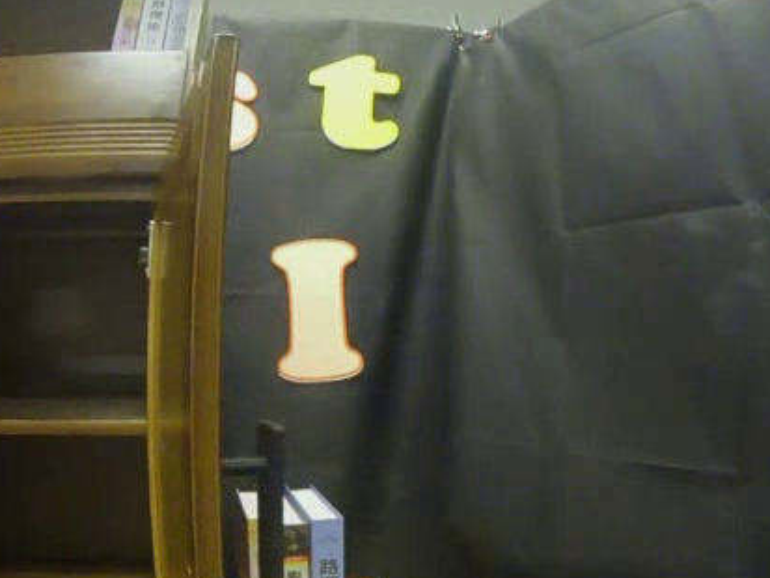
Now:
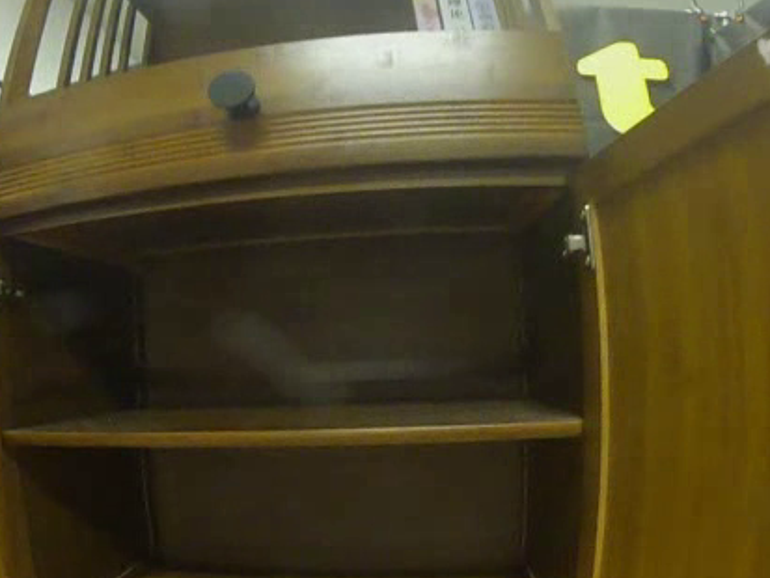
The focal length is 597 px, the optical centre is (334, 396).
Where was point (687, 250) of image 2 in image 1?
[167, 265]
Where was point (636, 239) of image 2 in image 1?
[161, 253]
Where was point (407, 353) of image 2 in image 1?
[56, 350]
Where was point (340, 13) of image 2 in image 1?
[59, 20]
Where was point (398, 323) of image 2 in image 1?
[50, 321]
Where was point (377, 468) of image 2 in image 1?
[31, 459]
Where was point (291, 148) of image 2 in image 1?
out of view
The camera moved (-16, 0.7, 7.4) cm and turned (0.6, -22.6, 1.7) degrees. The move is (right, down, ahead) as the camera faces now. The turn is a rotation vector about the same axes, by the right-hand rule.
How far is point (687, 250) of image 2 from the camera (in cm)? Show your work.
In image 1: (167, 265)
Lens distortion: too large to triangulate
Estimated depth ≈ 28.3 cm
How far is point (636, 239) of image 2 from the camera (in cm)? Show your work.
In image 1: (161, 253)
Lens distortion: too large to triangulate
Estimated depth ≈ 34.4 cm
